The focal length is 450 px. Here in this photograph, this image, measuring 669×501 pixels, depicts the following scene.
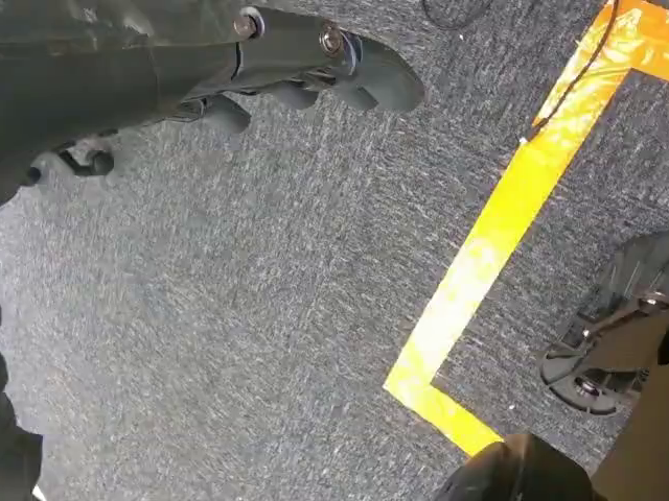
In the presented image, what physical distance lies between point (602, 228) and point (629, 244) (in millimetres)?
36

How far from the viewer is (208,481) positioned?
983 millimetres

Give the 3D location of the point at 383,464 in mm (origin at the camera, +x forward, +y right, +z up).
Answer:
(790, 85, -380)

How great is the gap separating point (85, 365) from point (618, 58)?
4.297ft

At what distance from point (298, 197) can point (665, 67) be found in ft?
1.765

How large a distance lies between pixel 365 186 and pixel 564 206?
0.293 m

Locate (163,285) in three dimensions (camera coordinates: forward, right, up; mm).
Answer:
(1007, -390, -80)

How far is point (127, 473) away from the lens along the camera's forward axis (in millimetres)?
1119

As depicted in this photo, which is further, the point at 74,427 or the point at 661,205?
the point at 74,427

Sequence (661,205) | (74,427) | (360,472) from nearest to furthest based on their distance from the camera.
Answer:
(661,205) < (360,472) < (74,427)

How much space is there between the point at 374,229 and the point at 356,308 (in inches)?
5.51

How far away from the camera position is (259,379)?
88.8 centimetres

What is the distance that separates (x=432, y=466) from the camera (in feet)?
2.446

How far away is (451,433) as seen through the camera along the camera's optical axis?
71.9 centimetres

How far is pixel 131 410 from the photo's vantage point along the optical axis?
1.091 m

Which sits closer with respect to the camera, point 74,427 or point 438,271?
point 438,271

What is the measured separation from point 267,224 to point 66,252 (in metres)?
0.702

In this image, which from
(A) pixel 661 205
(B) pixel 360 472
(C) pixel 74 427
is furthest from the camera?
(C) pixel 74 427

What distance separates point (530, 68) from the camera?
0.604 metres

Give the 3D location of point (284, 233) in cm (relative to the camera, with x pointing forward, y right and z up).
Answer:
(83.2, -9.3, 3.2)

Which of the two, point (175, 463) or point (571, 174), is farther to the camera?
point (175, 463)

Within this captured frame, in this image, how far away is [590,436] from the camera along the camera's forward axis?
24.34 inches

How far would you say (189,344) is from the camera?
97.7 centimetres
